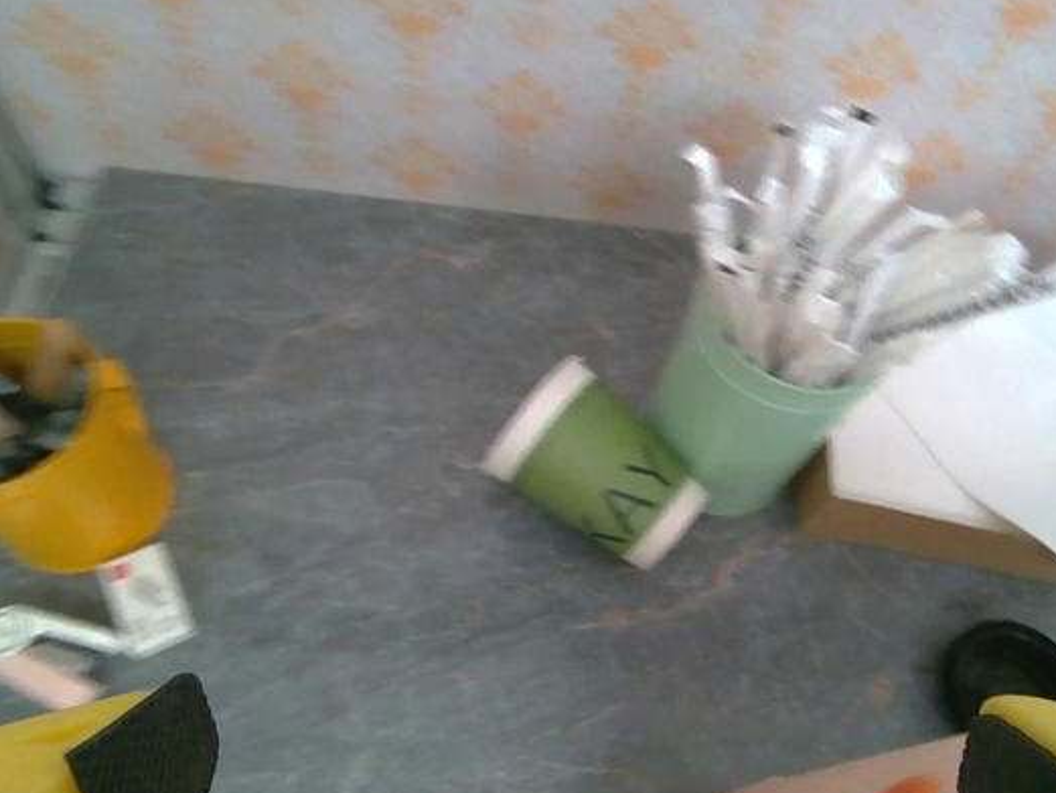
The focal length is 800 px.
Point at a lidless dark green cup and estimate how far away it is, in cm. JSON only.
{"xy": [574, 449], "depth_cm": 43.9}
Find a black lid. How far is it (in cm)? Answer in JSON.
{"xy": [994, 658], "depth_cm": 48.9}
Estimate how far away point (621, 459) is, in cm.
44.3
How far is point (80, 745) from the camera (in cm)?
7.5
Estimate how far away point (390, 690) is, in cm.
43.8
